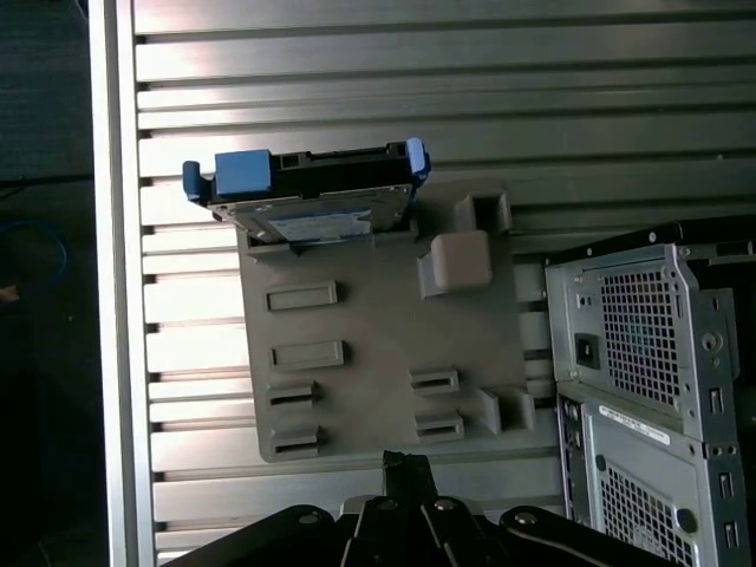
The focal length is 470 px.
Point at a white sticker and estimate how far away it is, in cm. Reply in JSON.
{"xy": [334, 225], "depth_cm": 29.6}
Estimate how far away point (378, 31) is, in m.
0.387
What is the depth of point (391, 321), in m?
0.373
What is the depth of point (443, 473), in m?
0.376
